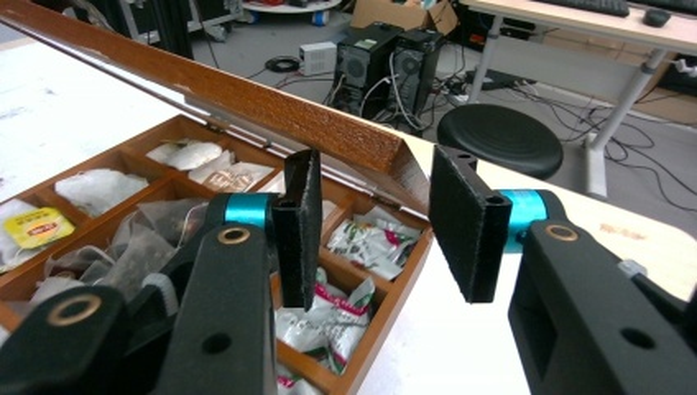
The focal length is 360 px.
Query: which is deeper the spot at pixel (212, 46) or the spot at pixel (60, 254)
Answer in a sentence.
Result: As for the spot at pixel (212, 46) and the spot at pixel (60, 254), the farther away is the spot at pixel (212, 46).
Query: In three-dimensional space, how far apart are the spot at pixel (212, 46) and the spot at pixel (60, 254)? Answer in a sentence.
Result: The spot at pixel (212, 46) and the spot at pixel (60, 254) sit about 237.0 centimeters from each other.
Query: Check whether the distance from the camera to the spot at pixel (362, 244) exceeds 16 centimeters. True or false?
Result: True.
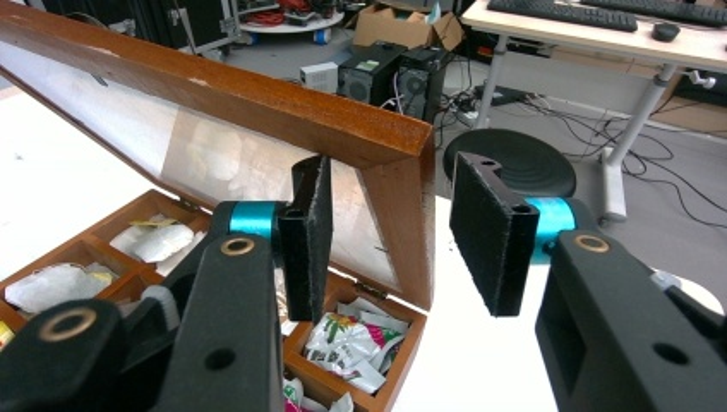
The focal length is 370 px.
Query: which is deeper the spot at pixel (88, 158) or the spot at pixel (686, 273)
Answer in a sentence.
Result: As for the spot at pixel (88, 158) and the spot at pixel (686, 273), the farther away is the spot at pixel (686, 273).
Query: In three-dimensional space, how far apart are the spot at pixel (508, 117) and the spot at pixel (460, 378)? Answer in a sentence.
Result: The spot at pixel (508, 117) and the spot at pixel (460, 378) sit about 200.5 centimeters from each other.
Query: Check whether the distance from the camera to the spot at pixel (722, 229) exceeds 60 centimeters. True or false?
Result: True.
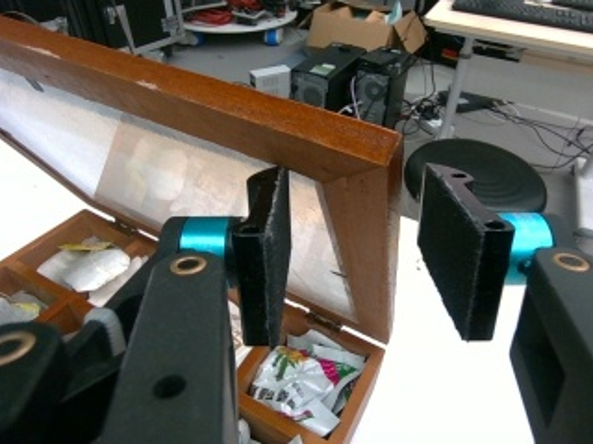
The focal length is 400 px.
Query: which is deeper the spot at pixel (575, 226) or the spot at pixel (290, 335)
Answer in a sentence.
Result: As for the spot at pixel (575, 226) and the spot at pixel (290, 335), the farther away is the spot at pixel (575, 226).
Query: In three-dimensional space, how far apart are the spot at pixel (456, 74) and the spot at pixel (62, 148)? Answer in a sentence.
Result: The spot at pixel (456, 74) and the spot at pixel (62, 148) sit about 155.4 centimeters from each other.
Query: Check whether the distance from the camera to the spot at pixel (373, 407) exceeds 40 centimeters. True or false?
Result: False.
